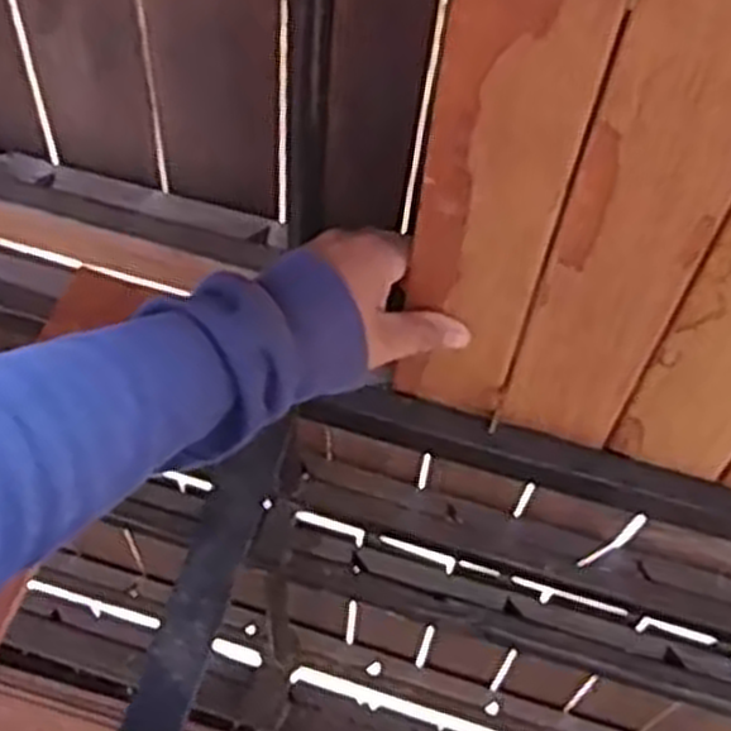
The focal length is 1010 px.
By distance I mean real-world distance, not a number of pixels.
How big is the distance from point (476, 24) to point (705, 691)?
1.945 feet

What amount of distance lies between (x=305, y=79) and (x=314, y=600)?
2.197ft

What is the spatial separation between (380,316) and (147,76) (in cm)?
19.8

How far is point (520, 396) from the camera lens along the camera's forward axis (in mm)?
606

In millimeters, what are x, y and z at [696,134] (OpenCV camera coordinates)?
(132, -92, 424)

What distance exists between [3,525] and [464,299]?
0.891 feet

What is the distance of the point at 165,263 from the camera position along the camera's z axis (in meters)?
0.63

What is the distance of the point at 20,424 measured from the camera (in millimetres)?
397

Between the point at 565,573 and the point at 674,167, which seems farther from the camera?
the point at 565,573

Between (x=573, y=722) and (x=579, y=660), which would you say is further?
(x=573, y=722)

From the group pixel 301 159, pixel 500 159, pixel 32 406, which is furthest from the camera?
pixel 301 159

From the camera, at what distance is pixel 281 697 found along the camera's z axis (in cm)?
107.4

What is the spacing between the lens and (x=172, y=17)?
54.7 cm

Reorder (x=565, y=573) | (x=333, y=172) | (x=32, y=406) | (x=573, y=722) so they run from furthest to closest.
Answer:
(x=573, y=722), (x=565, y=573), (x=333, y=172), (x=32, y=406)

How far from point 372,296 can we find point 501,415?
0.448ft

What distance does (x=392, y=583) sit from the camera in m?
0.83

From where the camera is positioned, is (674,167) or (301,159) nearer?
(674,167)

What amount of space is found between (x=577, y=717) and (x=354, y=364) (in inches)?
26.56

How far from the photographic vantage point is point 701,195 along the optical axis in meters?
0.45

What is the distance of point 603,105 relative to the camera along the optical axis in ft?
1.40

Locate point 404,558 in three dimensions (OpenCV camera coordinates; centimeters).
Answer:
(3.1, 16.1, 83.3)

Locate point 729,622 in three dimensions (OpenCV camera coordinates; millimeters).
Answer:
(283, 203, 798)

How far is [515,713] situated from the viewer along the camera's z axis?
1064 millimetres
